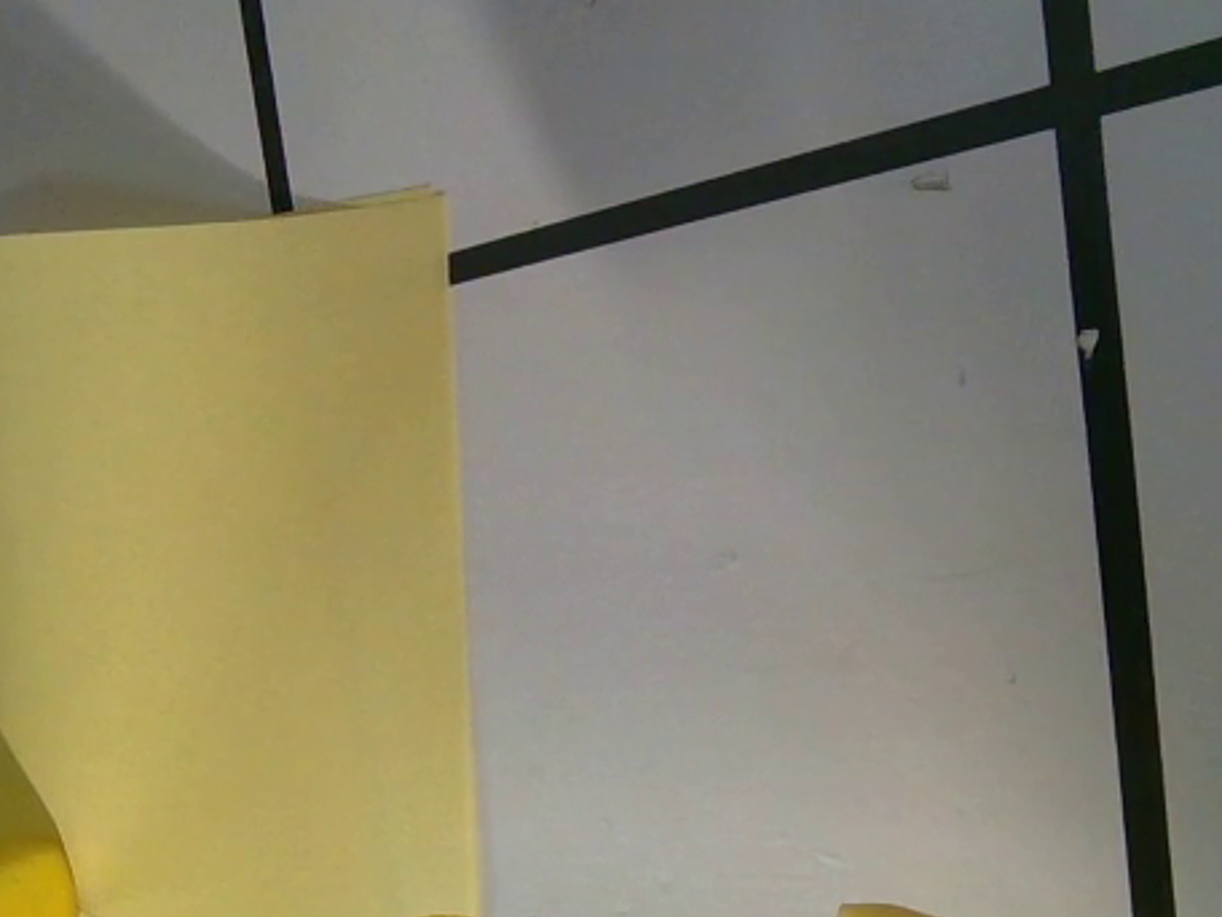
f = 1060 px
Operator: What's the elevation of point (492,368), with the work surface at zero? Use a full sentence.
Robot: Measured up from the work surface, point (492,368) is at 0.0 cm.
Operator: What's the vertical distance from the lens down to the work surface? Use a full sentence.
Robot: The camera is 11.1 cm above the work surface.
